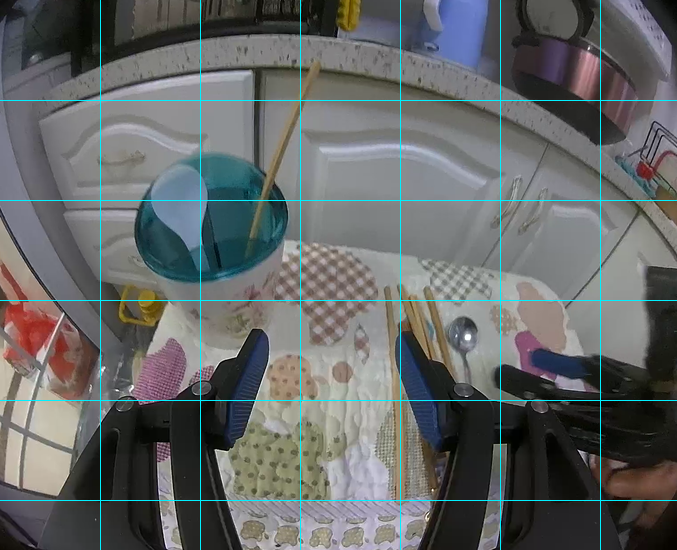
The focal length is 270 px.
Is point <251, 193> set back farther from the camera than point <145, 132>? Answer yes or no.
No.

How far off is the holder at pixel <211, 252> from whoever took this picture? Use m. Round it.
About 0.22 meters.

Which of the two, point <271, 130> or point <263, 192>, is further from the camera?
Point <271, 130>.

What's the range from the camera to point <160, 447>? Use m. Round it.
About 0.16 meters.

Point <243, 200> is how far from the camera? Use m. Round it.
About 0.23 meters.

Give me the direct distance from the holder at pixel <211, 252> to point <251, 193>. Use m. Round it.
About 0.06 meters.

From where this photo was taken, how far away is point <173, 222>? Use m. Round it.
About 0.20 meters.

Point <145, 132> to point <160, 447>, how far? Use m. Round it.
About 0.39 meters.

